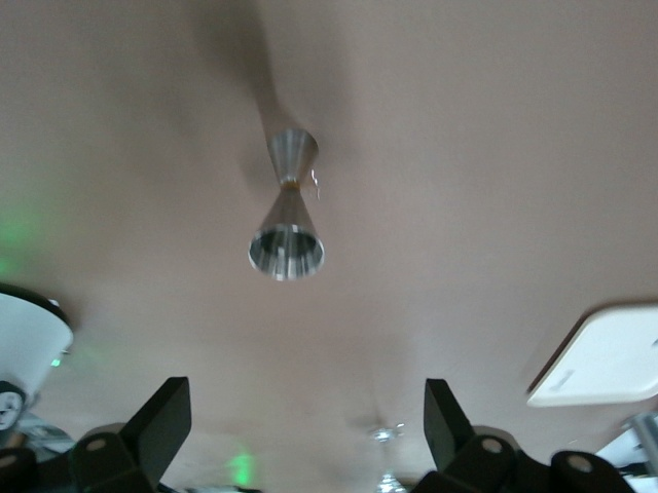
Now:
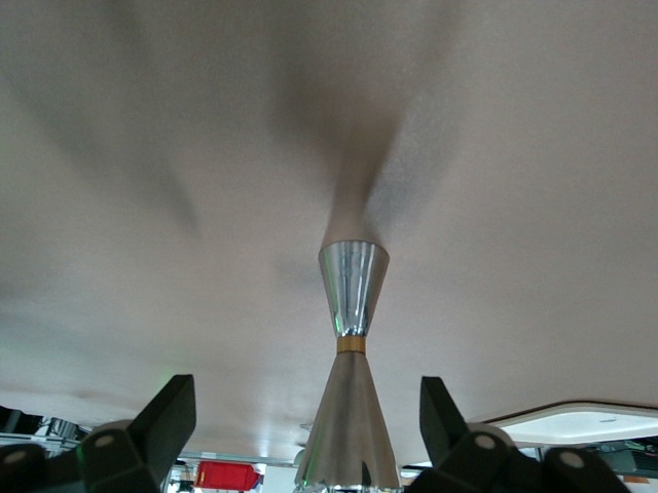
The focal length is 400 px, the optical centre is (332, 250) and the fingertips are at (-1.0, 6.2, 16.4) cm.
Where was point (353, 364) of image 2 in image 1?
[289, 194]
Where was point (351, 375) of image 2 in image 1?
[285, 196]
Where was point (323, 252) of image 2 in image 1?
[269, 144]
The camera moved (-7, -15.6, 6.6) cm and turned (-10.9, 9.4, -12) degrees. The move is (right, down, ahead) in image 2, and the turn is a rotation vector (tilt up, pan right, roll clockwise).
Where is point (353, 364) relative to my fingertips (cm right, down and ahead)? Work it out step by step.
Same point in image 1: (289, 194)
Lens distortion: small
Without the rotation = (289, 194) rotated by (10.9, -9.4, 12) degrees = (239, 95)
Parallax in y = 95 - 364 = -269 px
Pixels from centre = 95 - 250 = -155 px
Depth = (focal length * move down - pixels from centre * move ahead) / parallax = (400 * (-15.6) - (-155) * 6.6) / (-269) = (-6240 - (-1023)) / (-269) = -5217 / (-269) = 19.4 cm
Right of the camera = (x - centre x) * depth / focal length = (353 - 332) * 19.4 / 400 = 1.0 cm
Down from the camera = (y - centre y) * depth / focal length = (364 - 250) * 19.4 / 400 = 5.5 cm
Offset = (right, down, depth) - fingertips = (1.0, 5.5, 19.4) - (-1.0, 6.2, 16.4) = (2.0, -0.7, 3.0) cm
Is that point where the fingertips would close? no
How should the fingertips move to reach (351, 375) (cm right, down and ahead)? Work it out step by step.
Same point in image 1: (285, 196)
Lens distortion: small
Without the rotation = (285, 196) rotated by (10.9, -9.4, 12) degrees = (235, 96)
Parallax in y = 96 - 375 = -279 px
Pixels from centre = 96 - 250 = -154 px
Depth = (focal length * move down - pixels from centre * move ahead) / parallax = (400 * (-15.6) - (-154) * 6.6) / (-279) = (-6240 - (-1016.4)) / (-279) = -5223.6 / (-279) = 18.7 cm
Right of the camera = (x - centre x) * depth / focal length = (351 - 332) * 18.7 / 400 = 0.9 cm
Down from the camera = (y - centre y) * depth / focal length = (375 - 250) * 18.7 / 400 = 5.8 cm
Offset = (right, down, depth) - fingertips = (0.9, 5.8, 18.7) - (-1.0, 6.2, 16.4) = (1.9, -0.4, 2.3) cm
Is that point where the fingertips would close? no
